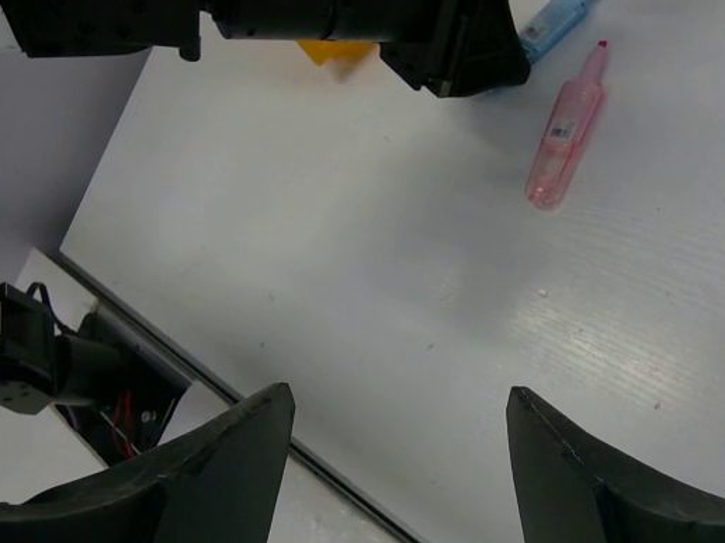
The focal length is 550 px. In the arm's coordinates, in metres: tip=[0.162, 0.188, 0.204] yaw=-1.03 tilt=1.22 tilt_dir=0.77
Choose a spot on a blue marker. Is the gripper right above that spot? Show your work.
Blue marker: pixel (566, 16)
Spot straight below the gripper: (592, 444)
Offset right in the picture ≈ 0.013 m (measured in the arm's xy plane; from this camera angle, the point appears left of the landing spot)
Offset up in the picture ≈ 0.276 m
Picture right, in the arm's axes = (cos(yaw), sin(yaw)) = (cos(-1.03), sin(-1.03)) = (0.515, -0.857)
Picture up, in the arm's axes = (-sin(yaw), cos(yaw)) = (0.857, 0.515)
Move = offset right · picture right + offset up · picture up = 0.013 · (0.515, -0.857) + 0.276 · (0.857, 0.515) = (0.243, 0.131) m
New position = tip + move = (0.162, 0.188) + (0.243, 0.131) = (0.405, 0.319) m
Length of the move = √(0.243² + 0.131²) = 0.276 m
Lined up (within 0.02 m)? 0.276 ≥ 0.02, so no
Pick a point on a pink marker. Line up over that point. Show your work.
Pink marker: pixel (579, 98)
Spot straight below the gripper: (592, 444)
Offset right in the picture ≈ 0.015 m (measured in the arm's xy plane; from this camera angle, the point appears left of the landing spot)
Offset up in the picture ≈ 0.210 m
Picture right, in the arm's axes = (cos(yaw), sin(yaw)) = (cos(-1.03), sin(-1.03)) = (0.515, -0.857)
Picture up, in the arm's axes = (-sin(yaw), cos(yaw)) = (0.857, 0.515)
Move = offset right · picture right + offset up · picture up = 0.015 · (0.515, -0.857) + 0.210 · (0.857, 0.515) = (0.188, 0.095) m
New position = tip + move = (0.162, 0.188) + (0.188, 0.095) = (0.350, 0.283) m
Length of the move = √(0.188² + 0.095²) = 0.211 m
Lined up already (within 0.02 m)? 0.211 ≥ 0.02, so no
